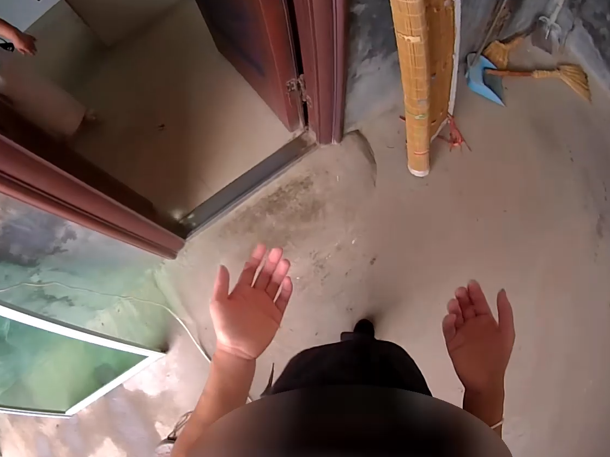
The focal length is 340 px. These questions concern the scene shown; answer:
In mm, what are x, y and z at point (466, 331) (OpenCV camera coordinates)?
(221, 127, 397)

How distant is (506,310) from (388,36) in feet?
3.331

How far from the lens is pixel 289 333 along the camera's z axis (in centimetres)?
143.4

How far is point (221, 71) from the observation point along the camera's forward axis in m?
1.579

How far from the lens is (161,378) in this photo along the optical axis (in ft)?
4.438

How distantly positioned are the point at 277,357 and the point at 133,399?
2.489 ft

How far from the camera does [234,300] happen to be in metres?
0.429

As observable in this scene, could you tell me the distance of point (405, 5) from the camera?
75.4 centimetres

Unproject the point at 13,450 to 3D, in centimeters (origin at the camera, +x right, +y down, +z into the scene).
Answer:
(-190.5, 149.5, 123.2)

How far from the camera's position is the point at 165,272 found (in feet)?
4.674

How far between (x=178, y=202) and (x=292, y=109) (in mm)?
679

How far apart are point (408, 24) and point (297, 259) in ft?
3.526

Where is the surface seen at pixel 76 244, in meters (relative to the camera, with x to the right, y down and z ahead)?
(-0.708, 0.036, 0.876)

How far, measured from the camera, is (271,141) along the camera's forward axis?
4.983 feet

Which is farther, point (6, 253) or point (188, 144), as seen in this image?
point (188, 144)

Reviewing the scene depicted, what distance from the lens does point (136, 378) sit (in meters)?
1.356

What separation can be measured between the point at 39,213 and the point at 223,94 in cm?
114.2

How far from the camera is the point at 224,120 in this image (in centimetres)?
157.3

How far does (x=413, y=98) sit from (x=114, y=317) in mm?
1640
